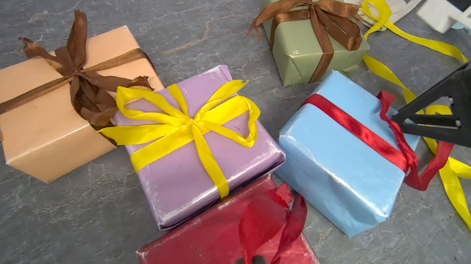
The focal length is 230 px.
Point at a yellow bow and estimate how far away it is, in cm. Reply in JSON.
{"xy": [192, 125], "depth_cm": 23.2}
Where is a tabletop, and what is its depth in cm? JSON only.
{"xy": [59, 240], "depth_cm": 25.2}
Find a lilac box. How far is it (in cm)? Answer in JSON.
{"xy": [185, 182], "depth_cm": 21.4}
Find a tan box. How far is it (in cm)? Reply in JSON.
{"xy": [52, 126], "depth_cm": 24.0}
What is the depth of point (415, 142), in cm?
25.4
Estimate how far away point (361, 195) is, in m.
0.228
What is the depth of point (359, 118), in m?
0.265
